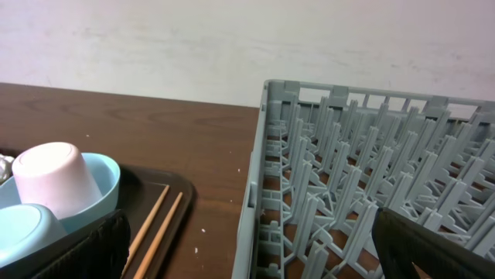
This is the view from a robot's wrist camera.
If the robot turns its camera a little to the left, does the whitish cup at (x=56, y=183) move toward the middle of the view? yes
If the right half of the photo were blacked out, could you still see the whitish cup? yes
